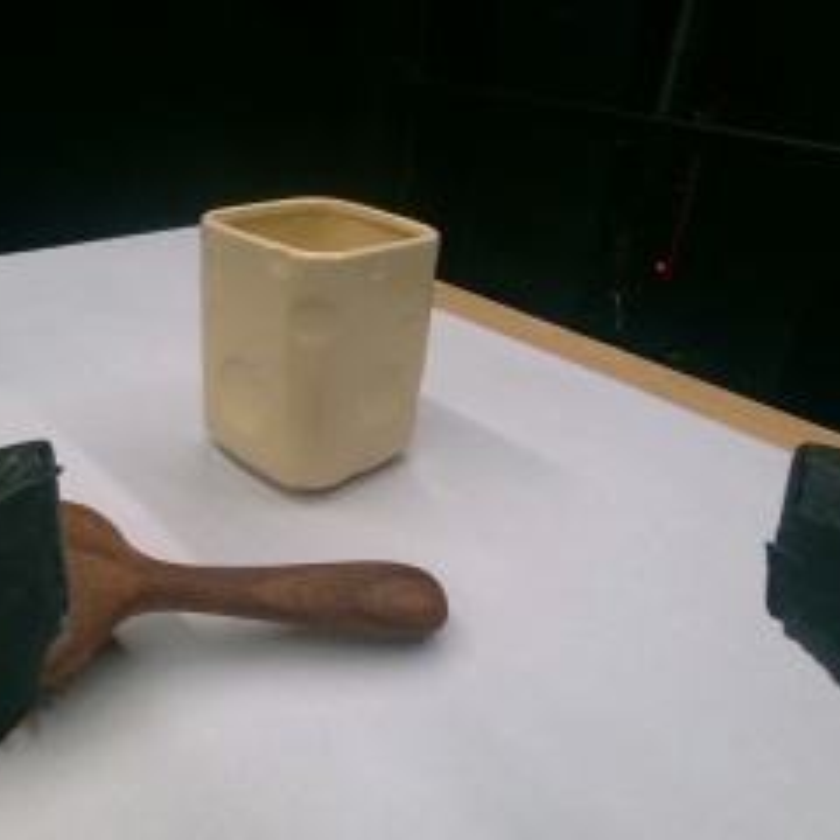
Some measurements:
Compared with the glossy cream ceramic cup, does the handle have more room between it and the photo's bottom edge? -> no
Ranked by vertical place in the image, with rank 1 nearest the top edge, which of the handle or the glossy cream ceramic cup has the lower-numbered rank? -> the glossy cream ceramic cup
